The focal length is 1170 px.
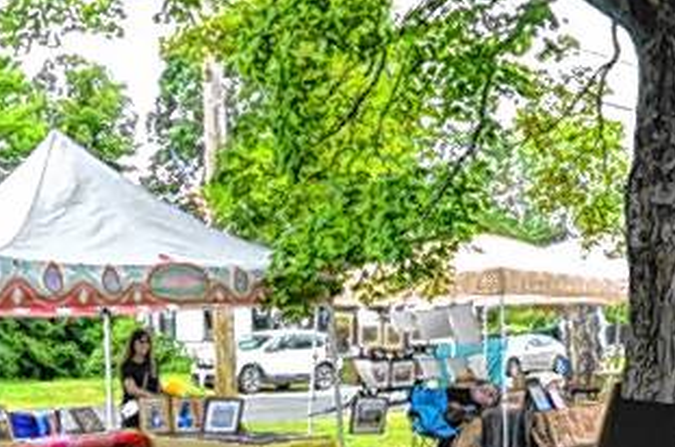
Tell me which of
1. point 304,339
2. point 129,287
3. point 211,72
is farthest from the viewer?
point 304,339

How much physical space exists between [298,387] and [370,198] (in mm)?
20171

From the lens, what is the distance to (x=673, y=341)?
30.2 feet

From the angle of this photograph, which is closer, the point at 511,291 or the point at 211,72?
the point at 511,291

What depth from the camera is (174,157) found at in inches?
2157

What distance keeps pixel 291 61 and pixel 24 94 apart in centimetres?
2714

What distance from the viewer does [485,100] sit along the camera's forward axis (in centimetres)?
974

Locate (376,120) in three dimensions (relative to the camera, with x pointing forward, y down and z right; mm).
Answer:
(10544, -903, 349)

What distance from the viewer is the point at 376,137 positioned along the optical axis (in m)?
10.1

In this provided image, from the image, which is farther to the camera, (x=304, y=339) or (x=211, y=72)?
(x=304, y=339)

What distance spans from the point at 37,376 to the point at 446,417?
69.3ft

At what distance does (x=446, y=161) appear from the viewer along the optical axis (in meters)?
10.00

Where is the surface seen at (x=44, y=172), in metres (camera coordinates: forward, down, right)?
(9.52, -0.40, -2.34)

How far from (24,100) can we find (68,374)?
8.08 m

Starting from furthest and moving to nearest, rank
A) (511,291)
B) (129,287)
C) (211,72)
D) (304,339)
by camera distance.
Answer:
(304,339)
(211,72)
(511,291)
(129,287)

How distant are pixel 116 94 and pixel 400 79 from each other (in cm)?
2690

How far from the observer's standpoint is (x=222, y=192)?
9.92 meters

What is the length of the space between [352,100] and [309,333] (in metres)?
19.4

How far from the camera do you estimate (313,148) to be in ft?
31.2

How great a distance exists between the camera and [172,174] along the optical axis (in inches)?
2131

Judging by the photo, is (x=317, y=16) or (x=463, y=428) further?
(x=463, y=428)

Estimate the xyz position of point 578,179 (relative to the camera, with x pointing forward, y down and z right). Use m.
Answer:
(15.99, -0.59, 3.27)

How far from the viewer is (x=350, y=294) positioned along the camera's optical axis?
34.4 ft
